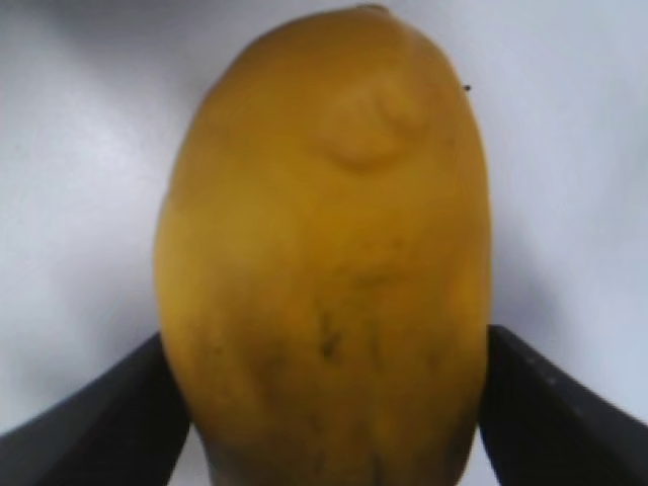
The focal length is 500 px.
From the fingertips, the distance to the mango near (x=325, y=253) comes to 0.054 meters.
